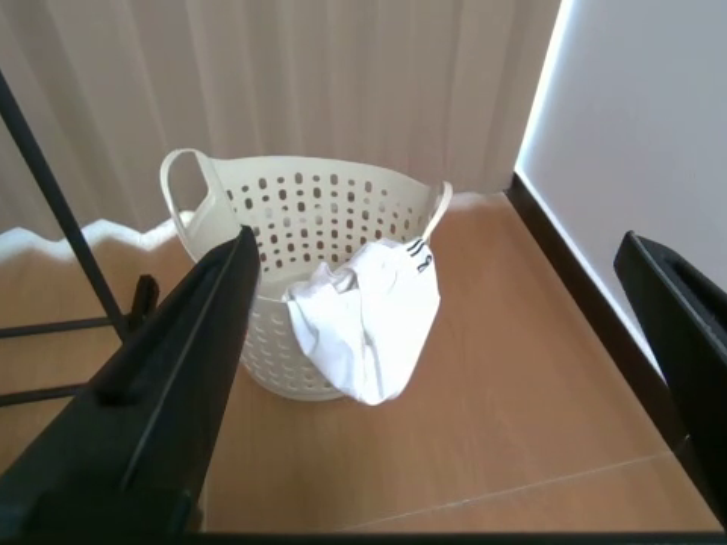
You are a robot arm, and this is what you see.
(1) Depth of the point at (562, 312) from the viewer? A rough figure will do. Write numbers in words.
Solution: one thousand one hundred thirty-seven millimetres
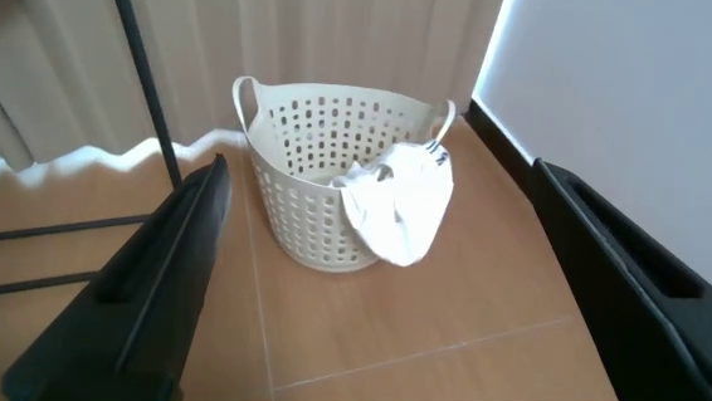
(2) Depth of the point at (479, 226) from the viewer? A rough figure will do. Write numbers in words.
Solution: one thousand one hundred seventy-five millimetres
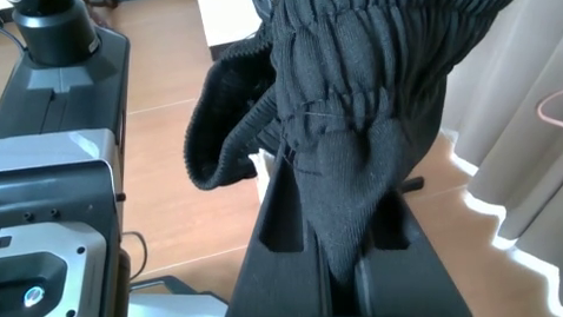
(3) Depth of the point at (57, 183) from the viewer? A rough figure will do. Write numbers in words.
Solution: four hundred fifty-one millimetres
